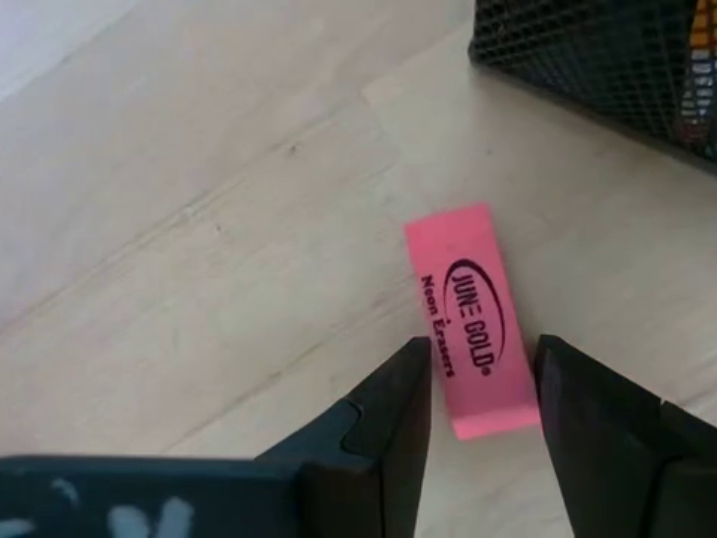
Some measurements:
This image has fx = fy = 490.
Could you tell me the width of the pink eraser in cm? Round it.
2
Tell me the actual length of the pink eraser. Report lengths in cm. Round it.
5
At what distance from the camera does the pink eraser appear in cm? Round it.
11
